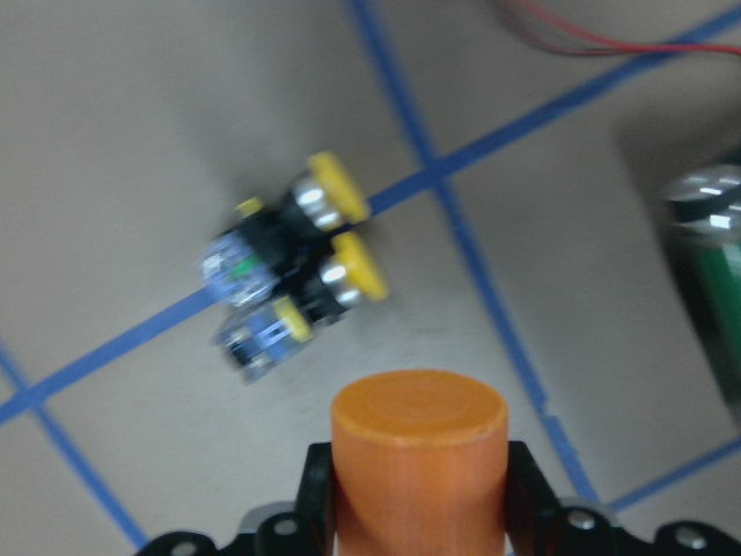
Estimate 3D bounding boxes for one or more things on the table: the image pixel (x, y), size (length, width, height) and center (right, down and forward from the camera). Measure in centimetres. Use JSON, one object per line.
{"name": "black yellow electronic component", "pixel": [292, 266], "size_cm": [8.7, 6.8, 4.2], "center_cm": [-3.7, -0.8, 25.2]}

